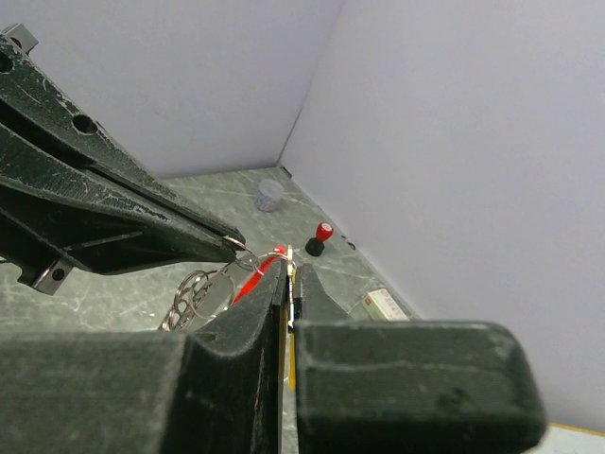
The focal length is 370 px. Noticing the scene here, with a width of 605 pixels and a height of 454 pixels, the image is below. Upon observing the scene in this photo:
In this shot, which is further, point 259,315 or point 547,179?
point 547,179

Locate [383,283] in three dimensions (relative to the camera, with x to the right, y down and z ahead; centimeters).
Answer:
(17.0, 13.6, 86.0)

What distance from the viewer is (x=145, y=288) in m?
0.607

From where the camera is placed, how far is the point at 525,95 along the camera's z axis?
0.609 meters

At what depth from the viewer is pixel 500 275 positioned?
2.296ft

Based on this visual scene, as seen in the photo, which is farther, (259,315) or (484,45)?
(484,45)

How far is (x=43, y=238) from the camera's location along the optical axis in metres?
0.162

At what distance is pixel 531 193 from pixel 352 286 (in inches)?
15.21

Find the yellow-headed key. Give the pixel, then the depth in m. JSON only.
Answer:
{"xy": [292, 277], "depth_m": 0.121}

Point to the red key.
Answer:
(252,277)

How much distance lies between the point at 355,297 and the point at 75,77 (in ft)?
2.110

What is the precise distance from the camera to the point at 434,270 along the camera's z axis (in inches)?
31.33

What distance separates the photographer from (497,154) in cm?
65.9

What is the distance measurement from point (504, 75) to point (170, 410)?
0.736 metres

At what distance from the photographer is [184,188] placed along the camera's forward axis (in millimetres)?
823

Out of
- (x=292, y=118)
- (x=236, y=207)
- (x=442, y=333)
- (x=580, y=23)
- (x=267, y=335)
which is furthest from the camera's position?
(x=292, y=118)

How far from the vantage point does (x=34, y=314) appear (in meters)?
0.508

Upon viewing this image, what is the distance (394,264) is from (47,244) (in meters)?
0.771

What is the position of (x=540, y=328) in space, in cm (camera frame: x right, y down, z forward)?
(41.9, 18.9, 66.8)
